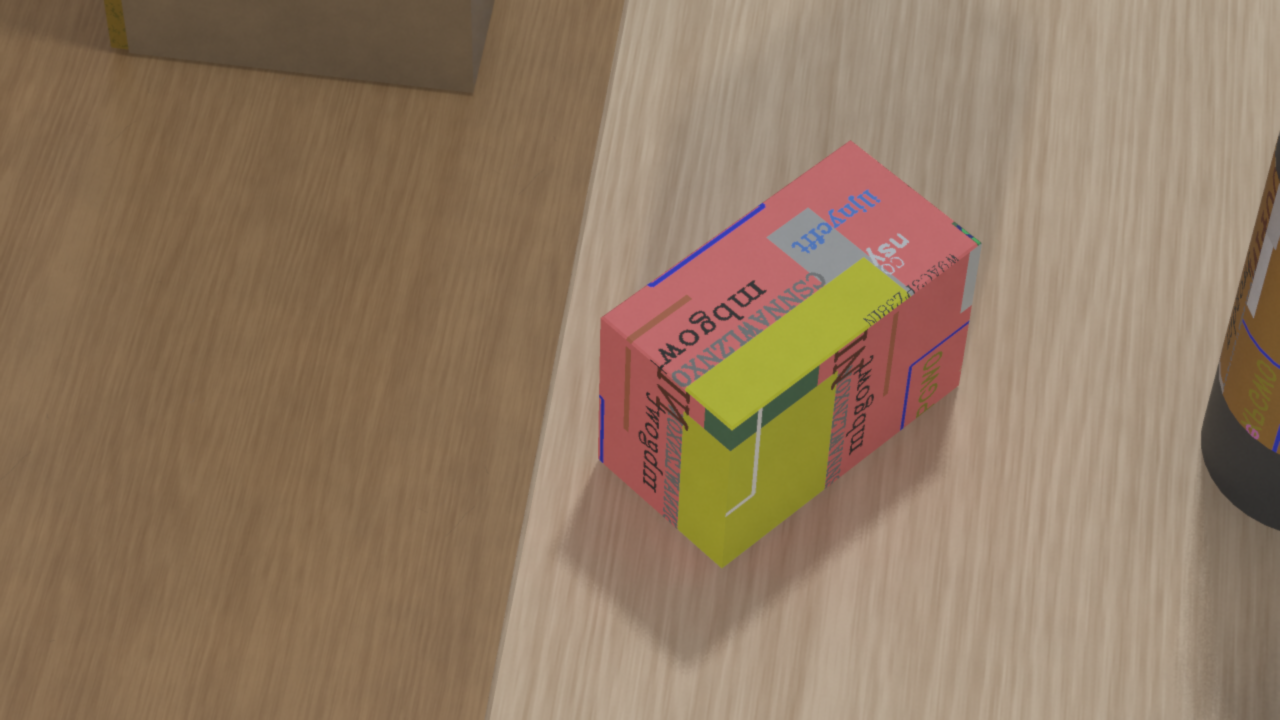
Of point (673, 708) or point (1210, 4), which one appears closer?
point (673, 708)

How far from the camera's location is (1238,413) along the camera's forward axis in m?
1.102

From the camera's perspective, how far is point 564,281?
2.354 metres

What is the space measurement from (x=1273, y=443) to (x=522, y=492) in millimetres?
1183

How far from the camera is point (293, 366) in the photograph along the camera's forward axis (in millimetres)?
2301

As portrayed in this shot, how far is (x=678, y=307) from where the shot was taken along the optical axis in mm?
1077

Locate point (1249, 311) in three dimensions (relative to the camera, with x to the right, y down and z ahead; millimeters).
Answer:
(201, -16, 1071)

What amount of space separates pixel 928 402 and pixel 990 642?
99 millimetres

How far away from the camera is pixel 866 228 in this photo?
1100mm

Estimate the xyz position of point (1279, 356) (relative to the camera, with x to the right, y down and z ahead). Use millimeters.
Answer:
(209, -1, 1064)

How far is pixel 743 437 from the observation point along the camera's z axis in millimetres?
1057

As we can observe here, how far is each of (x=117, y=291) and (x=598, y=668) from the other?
1315 millimetres

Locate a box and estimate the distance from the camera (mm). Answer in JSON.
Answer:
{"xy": [784, 351], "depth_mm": 1067}

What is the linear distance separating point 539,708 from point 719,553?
3.29 inches

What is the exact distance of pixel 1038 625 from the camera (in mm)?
1099

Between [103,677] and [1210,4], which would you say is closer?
[1210,4]

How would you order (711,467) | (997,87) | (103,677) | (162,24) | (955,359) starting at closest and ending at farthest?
(711,467)
(955,359)
(997,87)
(103,677)
(162,24)

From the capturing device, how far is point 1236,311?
1.087 metres
